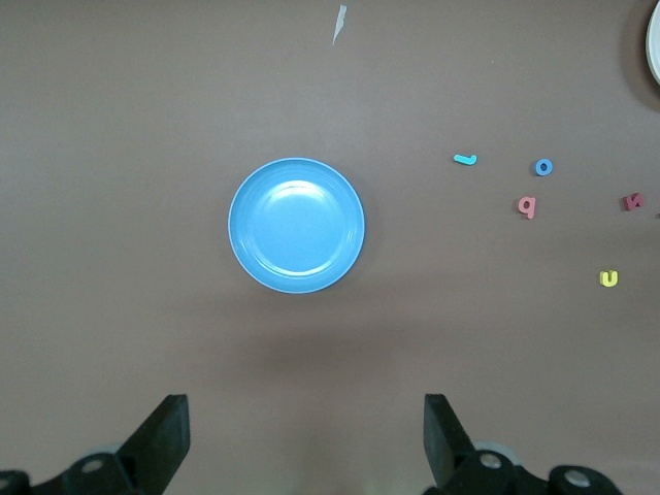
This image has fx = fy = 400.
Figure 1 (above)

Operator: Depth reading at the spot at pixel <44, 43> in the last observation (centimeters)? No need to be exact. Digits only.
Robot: 56
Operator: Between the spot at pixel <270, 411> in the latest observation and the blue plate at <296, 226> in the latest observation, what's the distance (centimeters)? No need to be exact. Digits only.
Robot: 31
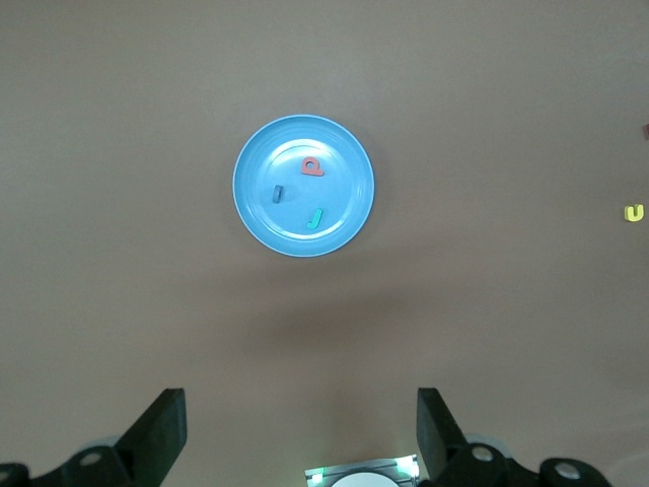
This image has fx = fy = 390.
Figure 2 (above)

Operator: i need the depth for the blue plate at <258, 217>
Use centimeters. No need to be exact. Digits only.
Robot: 57
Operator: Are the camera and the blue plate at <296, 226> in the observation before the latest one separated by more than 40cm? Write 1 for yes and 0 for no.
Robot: 1
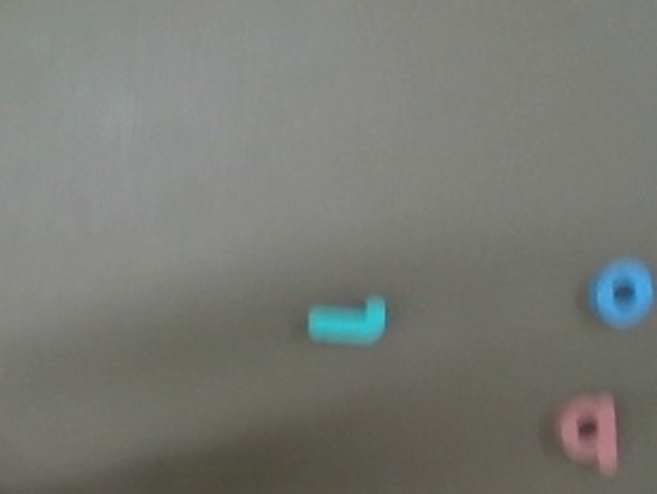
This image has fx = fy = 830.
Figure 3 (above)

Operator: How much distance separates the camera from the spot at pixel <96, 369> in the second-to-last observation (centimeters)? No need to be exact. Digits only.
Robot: 63
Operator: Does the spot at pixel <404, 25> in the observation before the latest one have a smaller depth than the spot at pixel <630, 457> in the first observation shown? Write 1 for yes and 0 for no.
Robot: 1
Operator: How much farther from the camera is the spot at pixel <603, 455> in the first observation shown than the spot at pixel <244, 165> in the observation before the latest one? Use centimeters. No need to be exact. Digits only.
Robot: 13
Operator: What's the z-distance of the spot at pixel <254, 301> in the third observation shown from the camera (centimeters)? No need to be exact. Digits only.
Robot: 35
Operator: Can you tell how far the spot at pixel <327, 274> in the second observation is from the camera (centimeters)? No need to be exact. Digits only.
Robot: 60
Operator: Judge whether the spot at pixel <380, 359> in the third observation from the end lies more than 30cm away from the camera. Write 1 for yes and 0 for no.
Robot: 1
